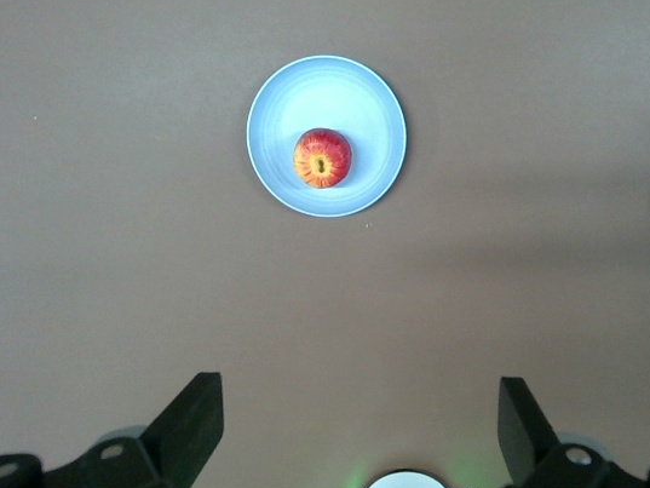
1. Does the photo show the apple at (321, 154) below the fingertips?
no
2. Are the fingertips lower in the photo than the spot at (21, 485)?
no
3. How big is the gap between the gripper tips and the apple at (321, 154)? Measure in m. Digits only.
0.416
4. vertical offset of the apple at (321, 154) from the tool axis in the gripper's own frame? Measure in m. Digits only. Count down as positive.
-0.112
